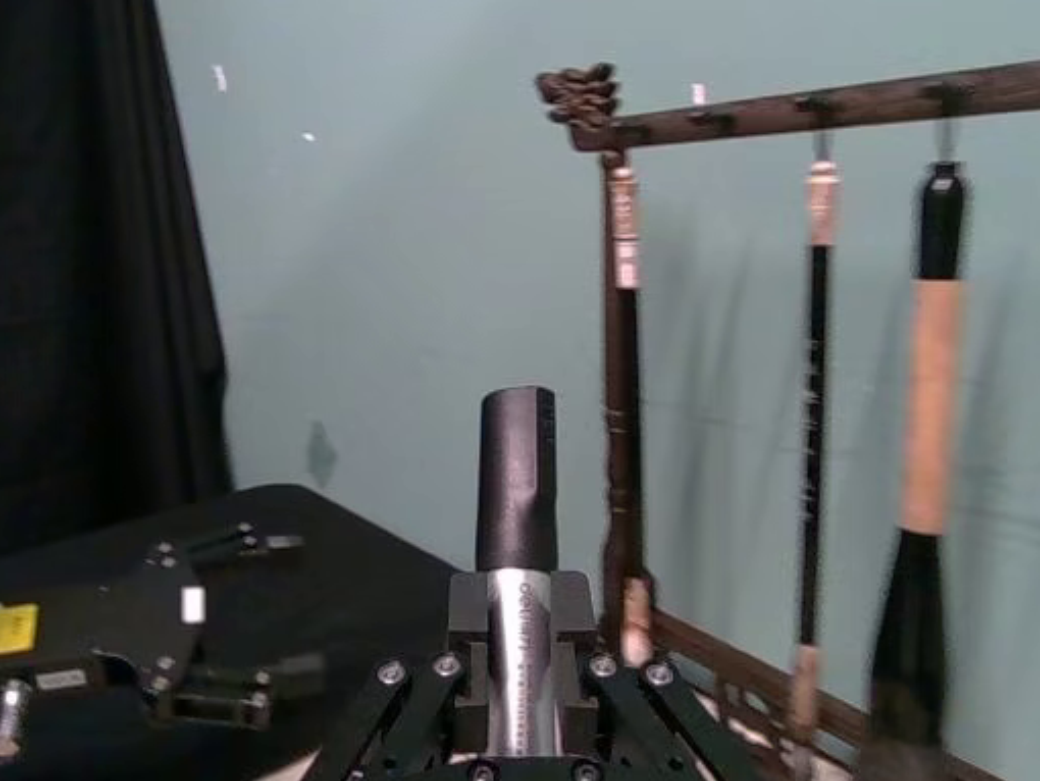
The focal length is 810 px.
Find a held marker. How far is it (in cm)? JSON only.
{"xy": [516, 459], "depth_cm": 17.2}
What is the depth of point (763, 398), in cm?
44.2
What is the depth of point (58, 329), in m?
0.90
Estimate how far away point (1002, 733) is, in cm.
37.0
